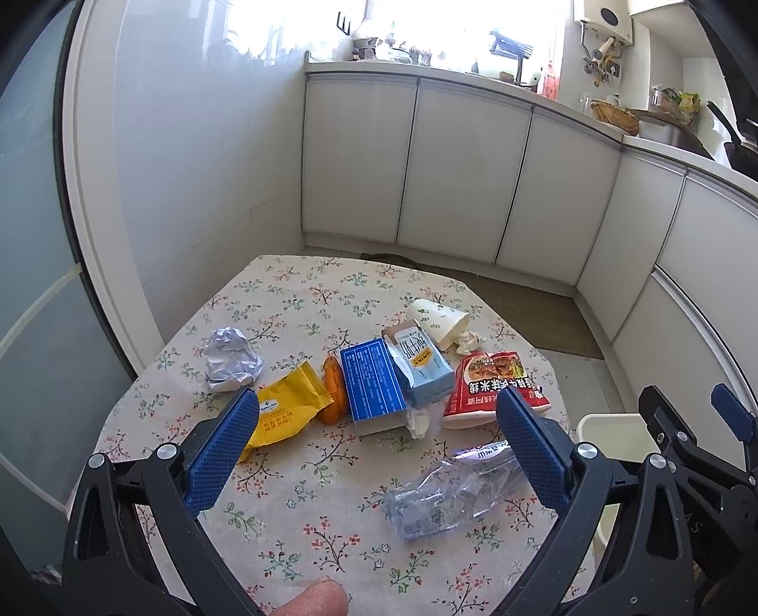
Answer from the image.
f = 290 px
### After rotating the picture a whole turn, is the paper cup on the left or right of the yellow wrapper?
right

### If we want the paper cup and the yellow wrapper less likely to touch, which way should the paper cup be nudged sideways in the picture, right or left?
right

